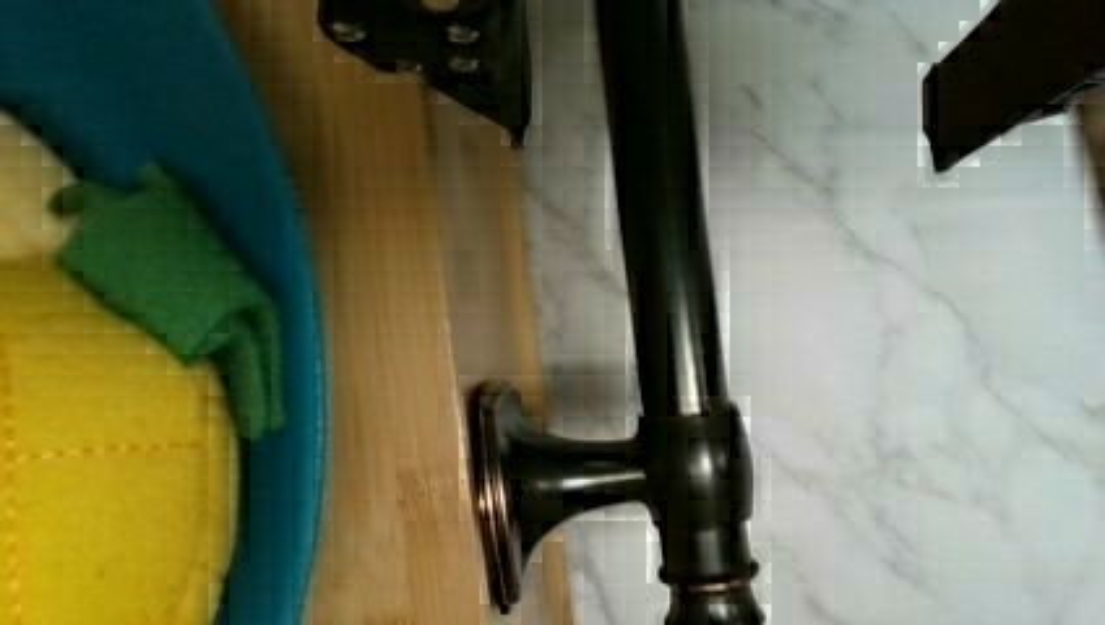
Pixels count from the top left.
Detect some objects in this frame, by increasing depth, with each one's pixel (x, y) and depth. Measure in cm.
- yellow sponge: [118, 459]; 10.4 cm
- green cloth: [149, 253]; 12.3 cm
- blue plastic bowl: [115, 87]; 14.7 cm
- dark bronze faucet: [689, 454]; 18.9 cm

